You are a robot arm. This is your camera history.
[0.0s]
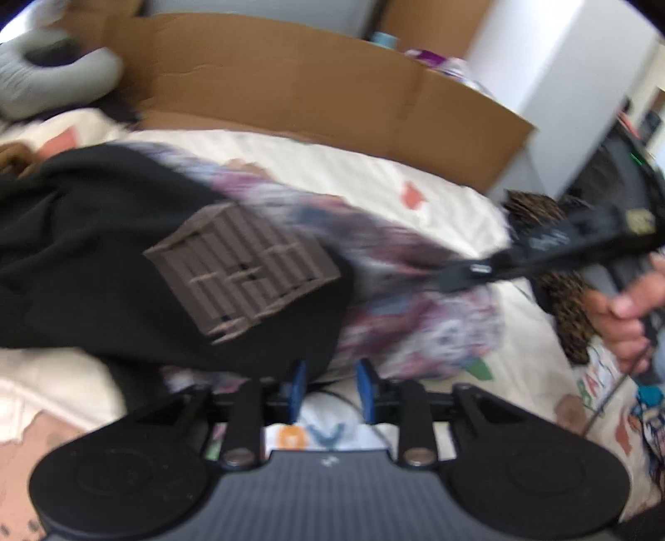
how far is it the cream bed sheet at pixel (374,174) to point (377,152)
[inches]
It's about 4 in.

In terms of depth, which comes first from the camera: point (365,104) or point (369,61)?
That would be point (369,61).

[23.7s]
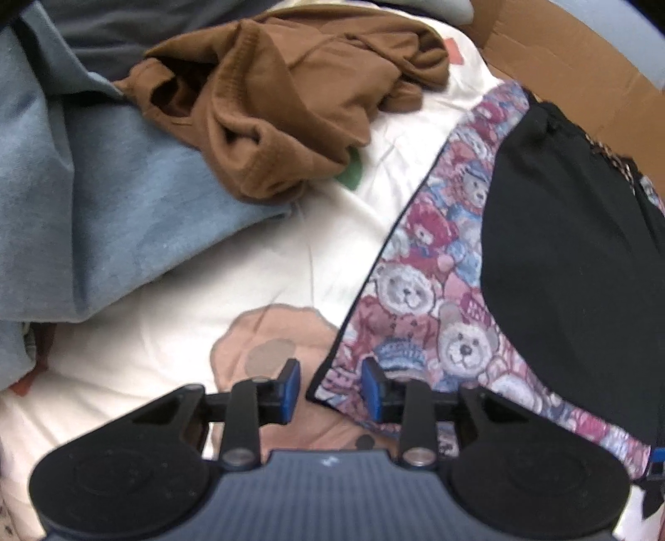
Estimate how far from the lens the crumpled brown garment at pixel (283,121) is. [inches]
About 6 in from the camera.

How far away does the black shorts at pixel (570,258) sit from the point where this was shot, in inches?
I'd estimate 8 in.

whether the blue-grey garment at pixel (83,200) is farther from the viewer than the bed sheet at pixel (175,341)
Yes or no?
No.

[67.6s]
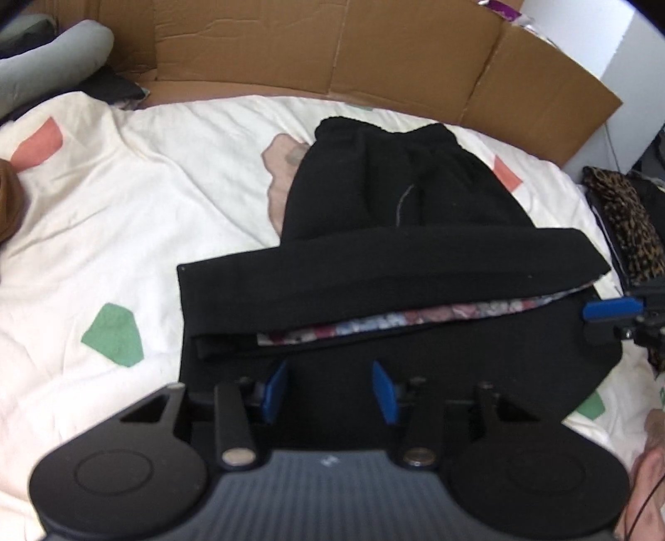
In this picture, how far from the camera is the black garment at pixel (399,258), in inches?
Approximately 7 in.

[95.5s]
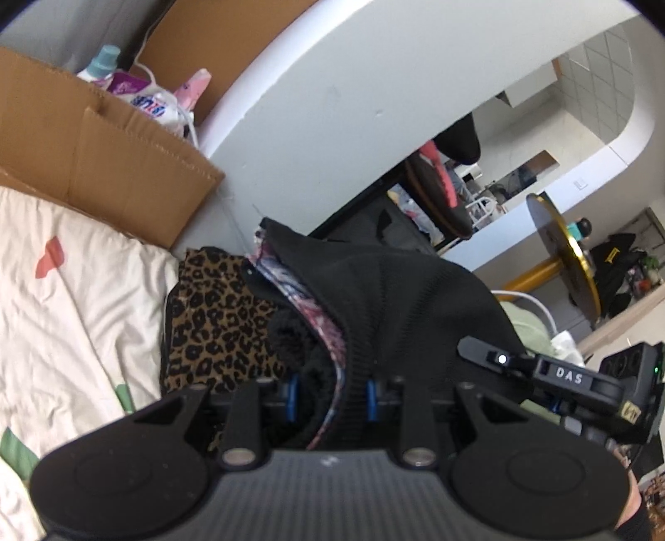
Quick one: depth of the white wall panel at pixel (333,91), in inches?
I'd say 15 in.

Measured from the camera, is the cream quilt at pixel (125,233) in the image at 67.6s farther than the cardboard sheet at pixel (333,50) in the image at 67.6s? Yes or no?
No.

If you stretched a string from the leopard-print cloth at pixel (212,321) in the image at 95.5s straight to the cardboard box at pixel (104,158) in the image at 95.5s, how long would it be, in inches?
About 12 in apart.

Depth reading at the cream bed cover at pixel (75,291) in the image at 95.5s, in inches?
Close to 13 in.

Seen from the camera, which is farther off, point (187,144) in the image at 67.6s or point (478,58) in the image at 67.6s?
I'd go with point (478,58) in the image at 67.6s.

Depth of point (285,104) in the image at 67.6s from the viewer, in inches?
Around 12 in.

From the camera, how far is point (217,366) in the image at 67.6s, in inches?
6 in from the camera.

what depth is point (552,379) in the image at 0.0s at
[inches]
Roughly 13 in from the viewpoint.

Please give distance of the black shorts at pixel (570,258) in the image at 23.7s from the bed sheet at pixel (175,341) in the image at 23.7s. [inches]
I get 13 in.

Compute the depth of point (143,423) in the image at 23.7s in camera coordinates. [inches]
3 in, roughly.

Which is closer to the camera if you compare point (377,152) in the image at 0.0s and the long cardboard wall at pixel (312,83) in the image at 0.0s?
The long cardboard wall at pixel (312,83) in the image at 0.0s is the nearer one.

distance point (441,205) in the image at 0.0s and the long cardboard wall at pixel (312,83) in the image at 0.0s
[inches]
I get 12 in.

